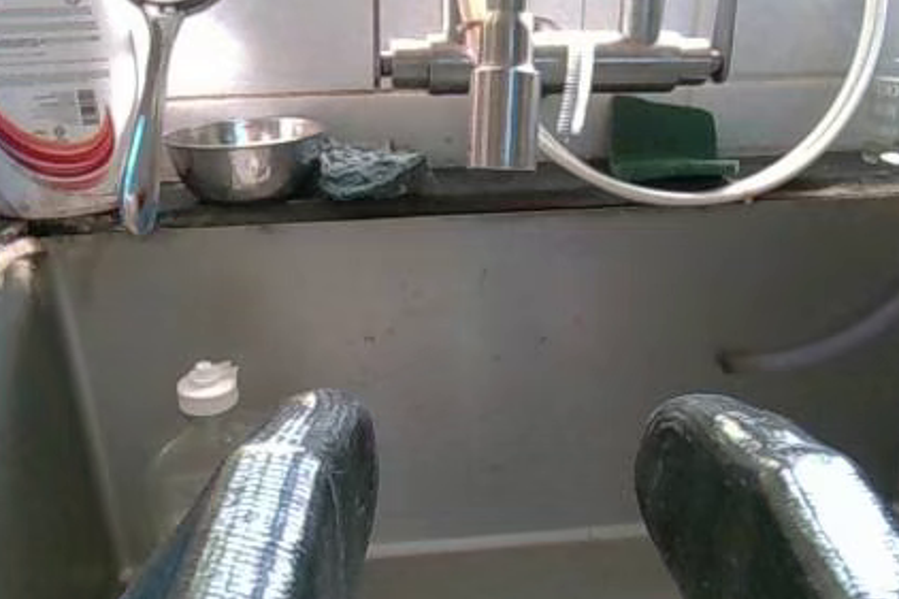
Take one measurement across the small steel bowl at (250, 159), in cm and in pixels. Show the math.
Physical span ≈ 7.3 cm
Edge pixels: (171, 159), (316, 159)
Apparent span = 316 − 171 = 145 px
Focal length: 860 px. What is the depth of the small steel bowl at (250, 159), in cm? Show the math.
Depth = focal length × physical span / apparent span = 860 × 7.3 / 145 = 43.3 cm
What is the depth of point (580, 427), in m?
0.52
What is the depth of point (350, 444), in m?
0.08
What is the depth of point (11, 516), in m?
0.38
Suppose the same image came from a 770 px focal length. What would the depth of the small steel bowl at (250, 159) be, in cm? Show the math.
Depth = focal length × physical span / apparent span = 770 × 7.3 / 145 = 38.8 cm
